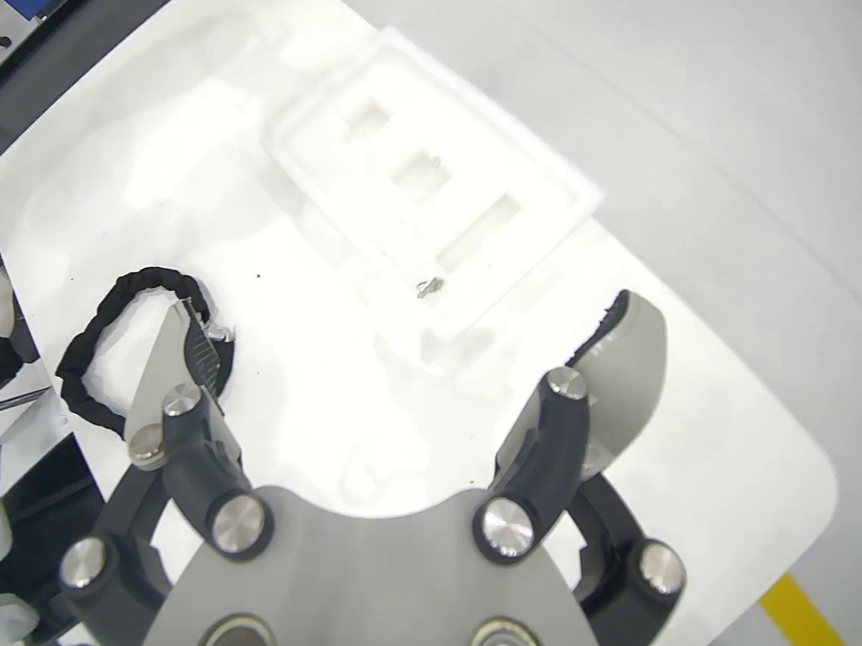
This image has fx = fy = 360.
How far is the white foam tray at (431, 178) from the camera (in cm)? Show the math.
Real span ≈ 20.8 cm
Edge pixels: (353, 242), (498, 107)
Apparent span = √((498 - 353)² + (242 - 107)²) = 198 px
Depth = focal length × real span / apparent span = 360 × 20.8 / 198 = 37.8 cm
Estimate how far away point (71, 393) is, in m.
0.381
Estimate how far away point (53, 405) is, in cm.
68.0
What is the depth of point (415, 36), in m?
1.147
